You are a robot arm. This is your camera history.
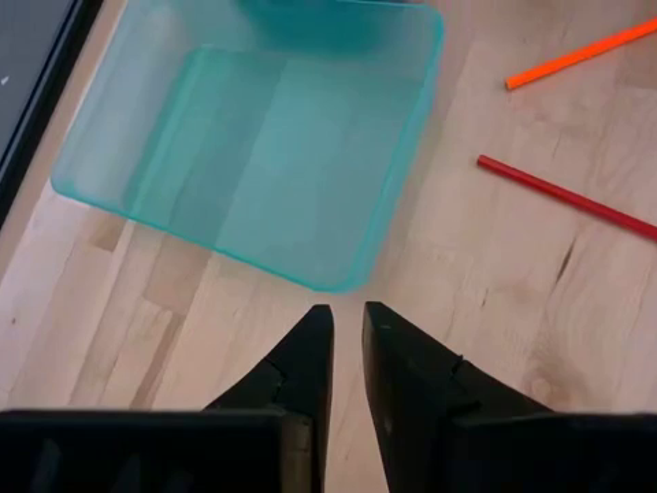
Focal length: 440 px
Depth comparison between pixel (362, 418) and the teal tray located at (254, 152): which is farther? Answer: Between the teal tray located at (254, 152) and pixel (362, 418), the one that lies farther from the camera is the teal tray located at (254, 152).
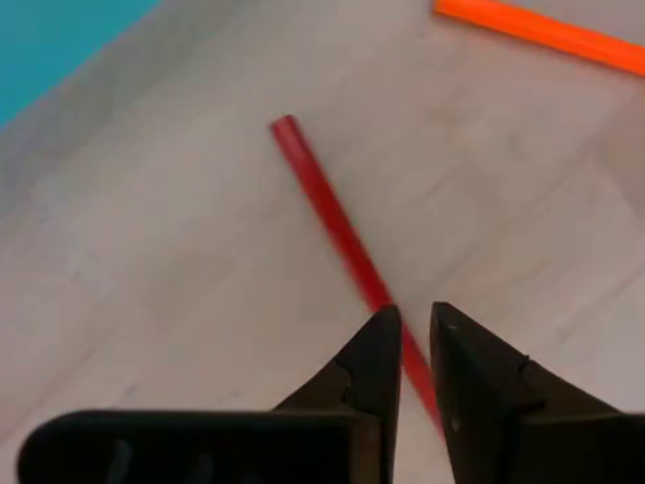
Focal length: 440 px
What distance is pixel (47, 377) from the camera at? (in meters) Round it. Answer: Pixel (47, 377) has a depth from the camera of 0.13 metres.
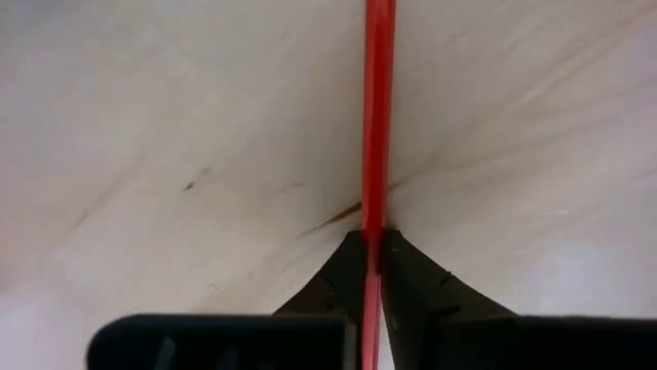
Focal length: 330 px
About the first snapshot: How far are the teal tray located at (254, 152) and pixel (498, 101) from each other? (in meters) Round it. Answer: The Euclidean distance from the teal tray located at (254, 152) to pixel (498, 101) measures 0.19 metres.
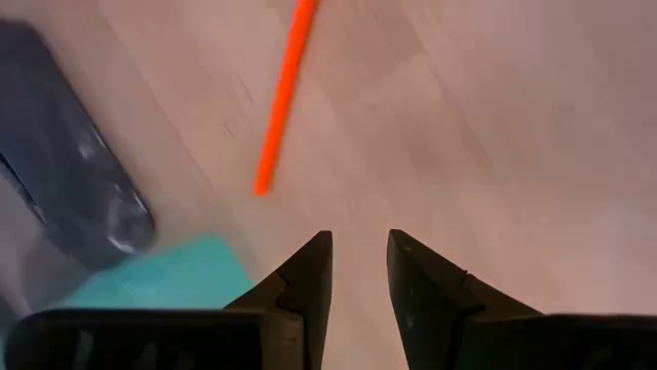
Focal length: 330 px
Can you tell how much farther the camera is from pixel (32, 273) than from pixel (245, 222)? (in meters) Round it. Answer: Measured from the camera, pixel (32, 273) sits behind pixel (245, 222) by 0.12 metres.
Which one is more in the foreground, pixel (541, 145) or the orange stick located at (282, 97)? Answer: Depth-wise, of pixel (541, 145) and the orange stick located at (282, 97), the nearer is pixel (541, 145).
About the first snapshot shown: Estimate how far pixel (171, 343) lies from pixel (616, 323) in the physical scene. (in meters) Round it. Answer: A straight line from pixel (616, 323) to pixel (171, 343) would be 0.30 metres long.
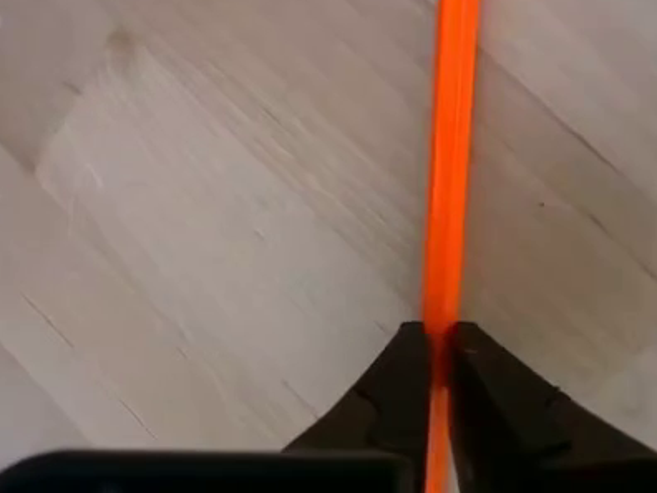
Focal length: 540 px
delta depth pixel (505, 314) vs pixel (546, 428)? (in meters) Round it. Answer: Taking pixel (546, 428) as the reference, pixel (505, 314) is farther away by 0.03 metres.
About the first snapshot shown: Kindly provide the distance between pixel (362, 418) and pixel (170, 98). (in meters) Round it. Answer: A straight line from pixel (362, 418) to pixel (170, 98) would be 0.32 metres long.
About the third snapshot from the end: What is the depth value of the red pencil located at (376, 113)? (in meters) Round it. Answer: The distance between the lens and the red pencil located at (376, 113) is 0.09 metres.
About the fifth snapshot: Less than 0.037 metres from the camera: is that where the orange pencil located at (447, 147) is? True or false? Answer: False
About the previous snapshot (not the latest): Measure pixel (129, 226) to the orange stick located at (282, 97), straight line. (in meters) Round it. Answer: The Euclidean distance from pixel (129, 226) to the orange stick located at (282, 97) measures 0.17 metres.
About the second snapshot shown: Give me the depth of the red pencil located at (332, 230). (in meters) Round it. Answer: The depth of the red pencil located at (332, 230) is 0.13 metres.
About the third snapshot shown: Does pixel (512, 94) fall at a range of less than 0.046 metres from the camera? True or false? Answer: False
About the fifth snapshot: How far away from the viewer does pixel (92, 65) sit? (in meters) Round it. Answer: Seen from the camera, pixel (92, 65) lies at a depth of 0.12 metres.
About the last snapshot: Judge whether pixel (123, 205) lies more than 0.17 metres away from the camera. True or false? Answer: False
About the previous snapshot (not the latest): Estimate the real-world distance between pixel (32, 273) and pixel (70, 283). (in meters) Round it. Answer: The estimated distance from pixel (70, 283) to pixel (32, 273) is 0.05 metres.
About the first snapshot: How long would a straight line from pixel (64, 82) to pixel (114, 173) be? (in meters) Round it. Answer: The 3D distance between pixel (64, 82) and pixel (114, 173) comes to 0.14 metres.
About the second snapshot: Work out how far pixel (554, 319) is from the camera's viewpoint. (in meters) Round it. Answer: The depth of pixel (554, 319) is 0.14 metres.
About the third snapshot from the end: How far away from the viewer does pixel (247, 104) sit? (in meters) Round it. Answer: The depth of pixel (247, 104) is 0.09 metres.
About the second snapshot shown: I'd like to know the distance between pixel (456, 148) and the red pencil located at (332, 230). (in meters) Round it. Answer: The distance from pixel (456, 148) to the red pencil located at (332, 230) is 0.05 metres.
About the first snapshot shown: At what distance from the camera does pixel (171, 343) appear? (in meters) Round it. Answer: The estimated depth of pixel (171, 343) from the camera is 0.34 metres.
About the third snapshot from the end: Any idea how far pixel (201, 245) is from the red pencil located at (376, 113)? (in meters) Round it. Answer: The distance from pixel (201, 245) to the red pencil located at (376, 113) is 0.07 metres.
